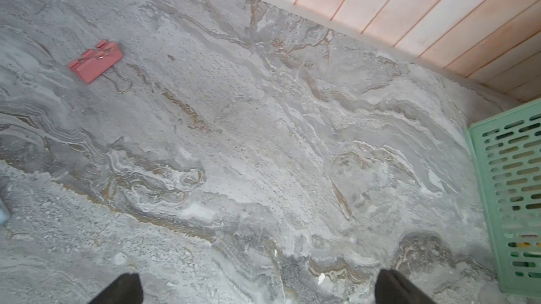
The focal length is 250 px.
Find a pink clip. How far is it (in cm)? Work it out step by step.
Location: (98, 58)
Endpoints: (77, 74), (116, 44)
Span in pixels = √((116 - 77)² + (74 - 44)²) = 49 px
Actual span ≈ 5.1 cm
Depth = focal length × actual span / span in pixels = 250 × 5.1 / 49 = 26.0 cm
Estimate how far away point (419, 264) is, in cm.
33.3
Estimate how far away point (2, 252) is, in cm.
20.8
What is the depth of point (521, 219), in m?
0.357
